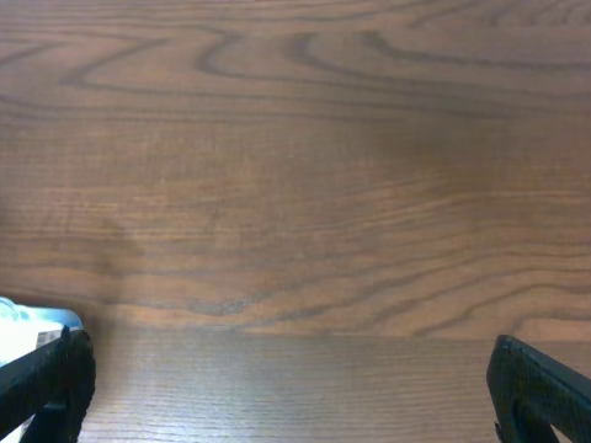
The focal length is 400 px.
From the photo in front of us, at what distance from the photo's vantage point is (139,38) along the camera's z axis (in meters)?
0.41

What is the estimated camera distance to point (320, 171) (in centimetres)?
36.1

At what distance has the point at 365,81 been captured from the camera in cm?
37.7

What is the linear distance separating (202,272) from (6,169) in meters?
0.23

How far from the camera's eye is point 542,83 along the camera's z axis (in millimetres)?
364

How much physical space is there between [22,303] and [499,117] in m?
0.46

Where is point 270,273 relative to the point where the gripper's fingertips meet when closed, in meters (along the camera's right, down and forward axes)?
(-0.020, 0.011, 0.249)

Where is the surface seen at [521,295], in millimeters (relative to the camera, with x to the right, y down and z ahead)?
(183, 61, 325)

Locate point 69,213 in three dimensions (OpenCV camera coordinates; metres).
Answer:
(-0.212, -0.007, 0.371)

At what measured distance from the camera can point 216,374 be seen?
329 mm

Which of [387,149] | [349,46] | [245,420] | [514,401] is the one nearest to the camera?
[514,401]

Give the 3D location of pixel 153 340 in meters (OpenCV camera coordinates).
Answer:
(-0.121, 0.102, 0.339)

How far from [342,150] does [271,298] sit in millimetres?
146

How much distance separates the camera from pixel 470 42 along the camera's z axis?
37.8cm

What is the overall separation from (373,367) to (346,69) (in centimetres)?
27.0

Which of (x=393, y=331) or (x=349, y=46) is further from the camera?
(x=349, y=46)

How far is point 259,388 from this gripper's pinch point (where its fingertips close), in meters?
0.25

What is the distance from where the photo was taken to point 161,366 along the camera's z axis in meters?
0.33

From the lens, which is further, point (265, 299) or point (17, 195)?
point (17, 195)

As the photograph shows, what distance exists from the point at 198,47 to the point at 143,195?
160mm

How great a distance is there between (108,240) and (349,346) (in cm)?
23.3

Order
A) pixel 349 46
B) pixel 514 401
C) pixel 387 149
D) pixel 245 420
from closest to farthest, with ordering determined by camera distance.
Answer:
pixel 514 401, pixel 245 420, pixel 387 149, pixel 349 46

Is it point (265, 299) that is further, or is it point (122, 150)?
point (122, 150)

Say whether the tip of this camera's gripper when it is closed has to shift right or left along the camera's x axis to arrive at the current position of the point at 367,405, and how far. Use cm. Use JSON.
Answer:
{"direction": "right", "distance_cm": 5.8}

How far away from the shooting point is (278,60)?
1.278ft

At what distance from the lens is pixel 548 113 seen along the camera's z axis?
1.171 feet

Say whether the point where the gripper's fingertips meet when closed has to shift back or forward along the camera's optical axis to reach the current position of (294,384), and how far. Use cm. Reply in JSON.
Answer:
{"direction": "forward", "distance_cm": 22.8}
